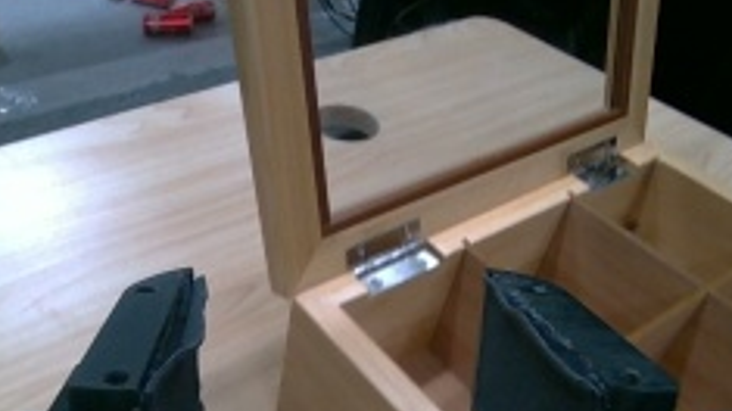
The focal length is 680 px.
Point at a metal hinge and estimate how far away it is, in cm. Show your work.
Position in the image: (397, 256)
Edges: (380, 233), (404, 281)
Apparent span = sqrt((404 - 380)^2 + (281 - 233)^2) = 54 px
Real span: about 2.1 cm
Distance = focal length * real span / apparent span = 680 * 2.1 / 54 = 26.4 cm
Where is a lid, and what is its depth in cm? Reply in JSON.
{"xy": [409, 154], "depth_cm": 28.5}
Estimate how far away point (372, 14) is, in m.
1.558
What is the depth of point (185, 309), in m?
0.093
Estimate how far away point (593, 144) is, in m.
0.325
